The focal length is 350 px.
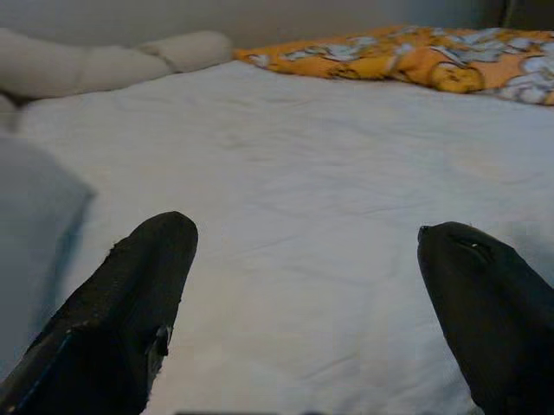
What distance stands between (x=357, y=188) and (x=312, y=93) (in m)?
0.451

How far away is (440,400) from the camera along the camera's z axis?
0.316m

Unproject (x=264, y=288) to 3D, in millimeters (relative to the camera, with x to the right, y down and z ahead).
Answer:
(-17, 82, 363)

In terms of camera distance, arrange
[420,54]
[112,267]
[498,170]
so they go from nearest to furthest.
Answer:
[112,267] → [498,170] → [420,54]

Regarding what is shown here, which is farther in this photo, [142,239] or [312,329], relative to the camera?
[312,329]

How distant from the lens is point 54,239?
1.283 feet

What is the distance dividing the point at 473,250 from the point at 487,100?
82.2 cm

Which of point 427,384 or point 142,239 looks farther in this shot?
point 427,384

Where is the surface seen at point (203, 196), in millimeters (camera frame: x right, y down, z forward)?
(-112, -17, 514)

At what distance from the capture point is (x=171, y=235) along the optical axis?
0.087 metres

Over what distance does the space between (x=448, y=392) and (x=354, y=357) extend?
9.5 centimetres

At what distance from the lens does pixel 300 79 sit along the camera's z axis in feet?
3.250

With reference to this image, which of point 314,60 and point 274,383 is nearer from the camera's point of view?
point 274,383

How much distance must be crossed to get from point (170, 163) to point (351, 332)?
429mm

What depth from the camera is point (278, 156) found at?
609 millimetres

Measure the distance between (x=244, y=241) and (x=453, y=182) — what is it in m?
0.311

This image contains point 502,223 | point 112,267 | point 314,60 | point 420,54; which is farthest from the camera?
point 314,60

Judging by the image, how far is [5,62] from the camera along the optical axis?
2.991ft

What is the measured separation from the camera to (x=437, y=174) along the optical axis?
527 mm

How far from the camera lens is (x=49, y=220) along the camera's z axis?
0.391 metres

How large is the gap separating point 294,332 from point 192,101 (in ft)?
2.386

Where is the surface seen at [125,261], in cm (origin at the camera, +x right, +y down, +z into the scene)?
(-3.1, 1.1, 7.1)

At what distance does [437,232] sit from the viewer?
92 mm
